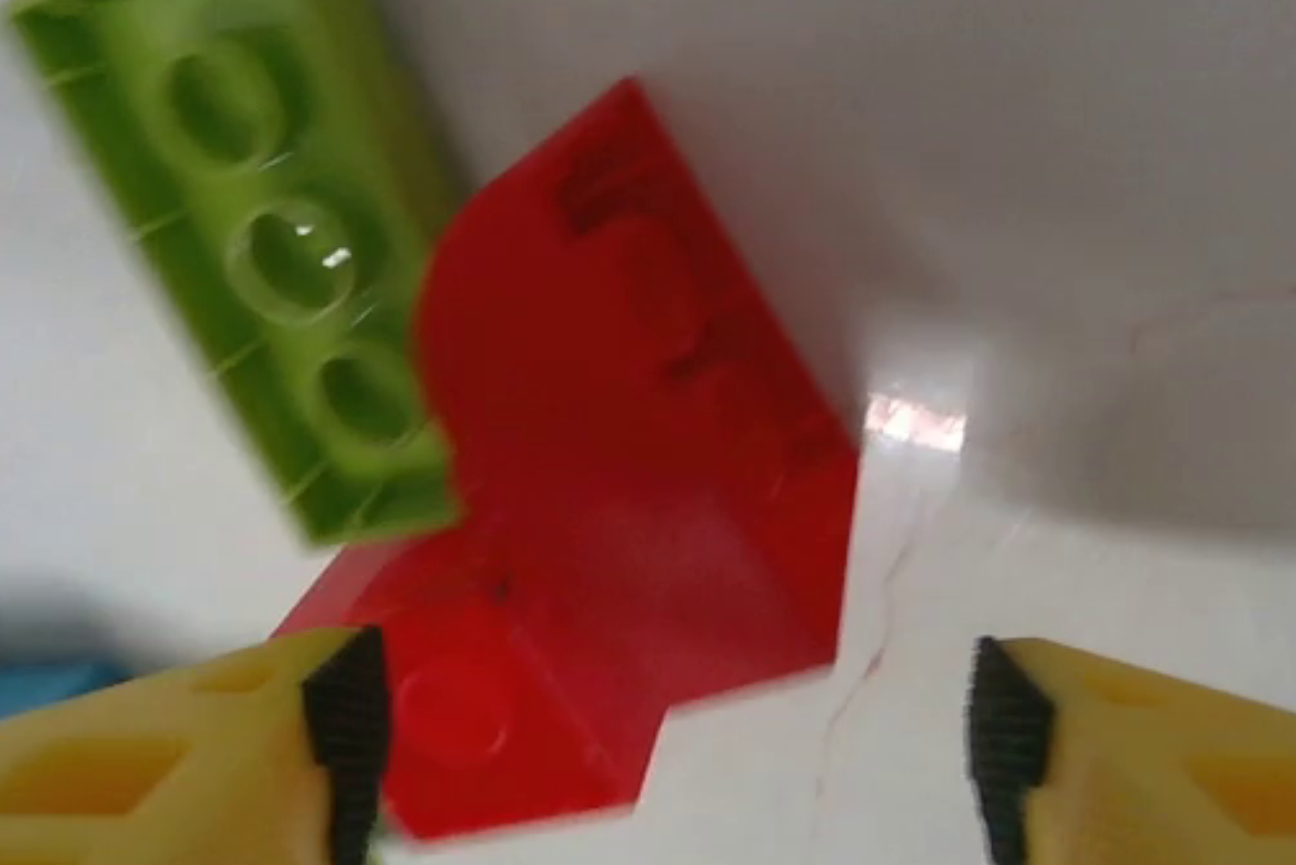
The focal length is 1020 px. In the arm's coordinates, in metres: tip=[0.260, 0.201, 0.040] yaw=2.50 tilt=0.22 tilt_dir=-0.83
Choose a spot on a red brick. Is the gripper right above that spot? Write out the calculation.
Red brick: pixel (620, 551)
Going straight down, the gripper lands at: (680, 680)
Error right in the picture ≈ -0.005 m
Error up in the picture ≈ 0.018 m
Picture right, in the arm's axes = (cos(yaw), sin(yaw)) = (cos(2.50), sin(2.50)) = (-0.801, 0.598)
Picture up, in the arm's axes = (-sin(yaw), cos(yaw)) = (-0.598, -0.801)
Move = error right * picture right + error up * picture up = -0.005 * (-0.801, 0.598) + 0.018 * (-0.598, -0.801) = (-0.007, -0.017) m
Goal = tip + move = (0.260, 0.201) + (-0.007, -0.017) = (0.253, 0.184) m
Distance to move = sqrt((-0.007)^2 + (-0.017)^2) = 0.018 m
Lined up (within 0.02 m)? 0.018 < 0.02, so yes
